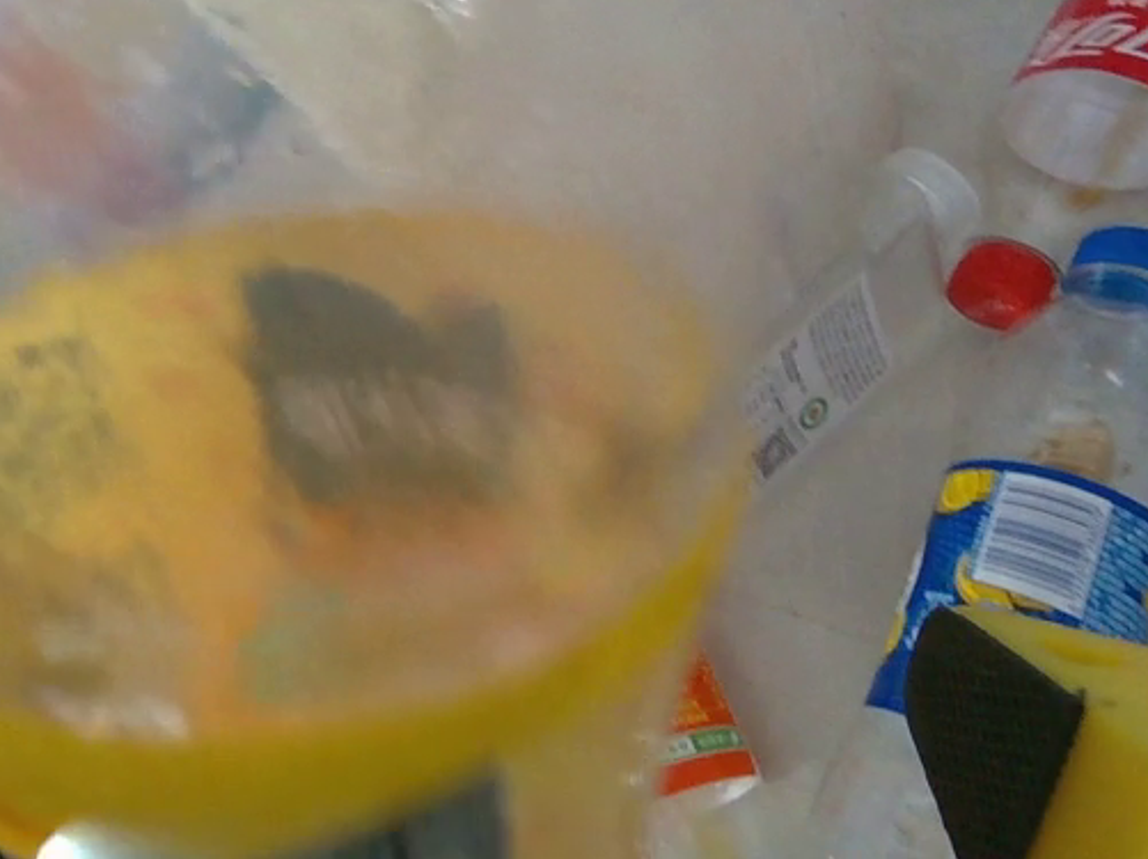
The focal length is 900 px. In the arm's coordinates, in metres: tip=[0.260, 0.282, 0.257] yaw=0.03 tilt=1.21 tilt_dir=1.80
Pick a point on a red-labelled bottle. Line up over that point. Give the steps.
Red-labelled bottle: pixel (1112, 44)
Spot straight below the gripper: below the picture
Offset right in the picture ≈ 0.161 m
Offset up in the picture ≈ 0.232 m
Picture right, in the arm's axes = (cos(yaw), sin(yaw)) = (cos(0.03), sin(0.03)) = (1.000, 0.030)
Picture up, in the arm's axes = (-sin(yaw), cos(yaw)) = (-0.030, 1.000)
Move = offset right · picture right + offset up · picture up = 0.161 · (1.000, 0.030) + 0.232 · (-0.030, 1.000) = (0.154, 0.237) m
Goal = tip + move = (0.260, 0.282) + (0.154, 0.237) = (0.414, 0.519) m
Length of the move = √(0.154² + 0.237²) = 0.283 m
Lined up before moving (within 0.02 m)? 0.283 ≥ 0.02, so no
